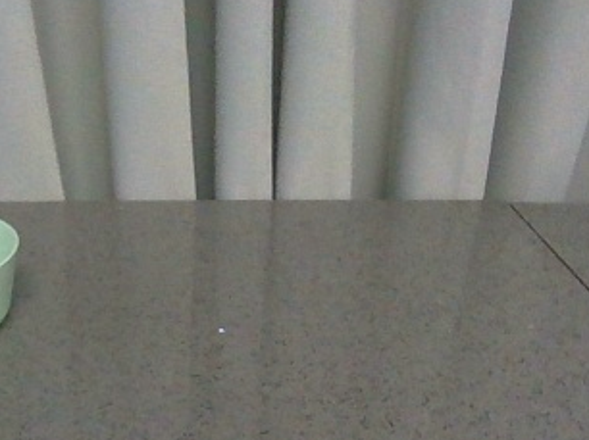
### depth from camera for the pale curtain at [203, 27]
Around 60 cm.

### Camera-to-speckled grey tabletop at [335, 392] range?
I'd estimate 39 cm.

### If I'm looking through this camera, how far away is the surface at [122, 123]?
Roughly 61 cm.

